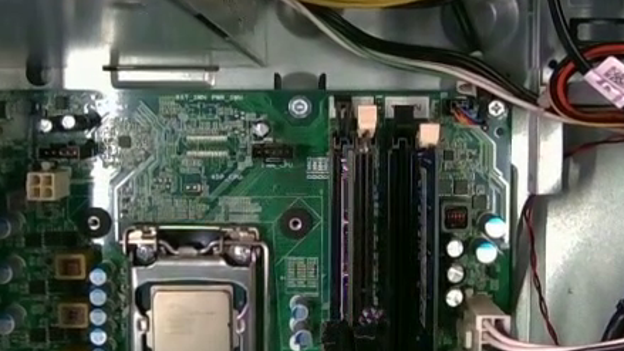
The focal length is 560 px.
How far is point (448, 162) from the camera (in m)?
0.210
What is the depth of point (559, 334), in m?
0.227
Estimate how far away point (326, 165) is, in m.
0.210
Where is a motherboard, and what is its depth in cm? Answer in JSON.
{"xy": [88, 257], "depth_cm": 20.6}
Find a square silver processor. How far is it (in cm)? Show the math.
Location: (191, 337)
Opposite edges: (151, 328), (232, 328)
Size in pixels = 232 - 151 = 81 px
Physical size: about 3.0 cm
Depth = focal length * physical size / size in pixels = 560 * 3.0 / 81 = 20.7 cm
